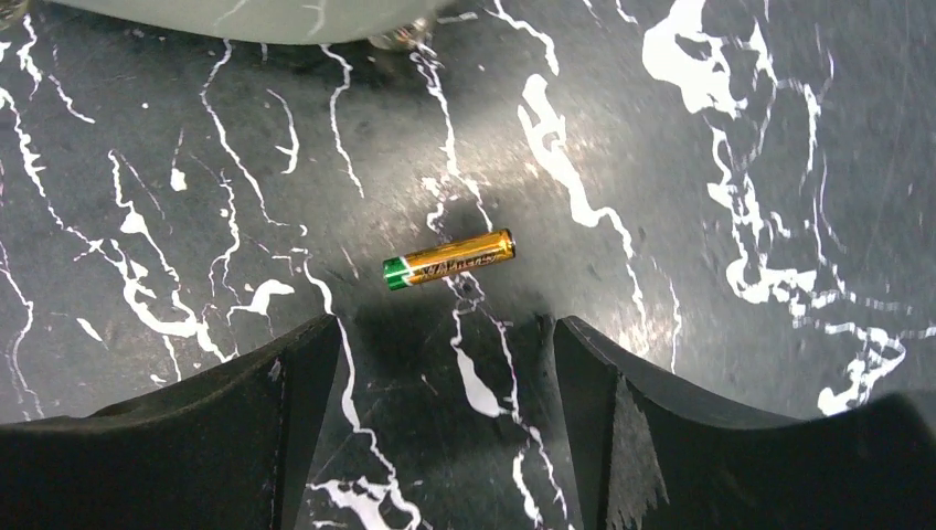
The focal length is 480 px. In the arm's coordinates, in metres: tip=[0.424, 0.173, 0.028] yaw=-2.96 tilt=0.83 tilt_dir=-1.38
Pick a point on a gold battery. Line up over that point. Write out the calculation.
Gold battery: at (411, 269)
Spot straight below the gripper: (445, 319)
Gap right in the picture: about -0.011 m
Gap up in the picture: about 0.017 m
Picture right, in the arm's axes = (cos(yaw), sin(yaw)) = (cos(-2.96), sin(-2.96)) = (-0.984, -0.181)
Picture up, in the arm's axes = (-sin(yaw), cos(yaw)) = (0.181, -0.984)
Move = gap right * picture right + gap up * picture up = -0.011 * (-0.984, -0.181) + 0.017 * (0.181, -0.984) = (0.014, -0.015) m
Target = tip + move = (0.424, 0.173) + (0.014, -0.015) = (0.438, 0.158) m
Length of the move = sqrt(0.014^2 + (-0.015)^2) = 0.021 m
Lined up before the move (within 0.02 m)? 0.021 >= 0.02, so no
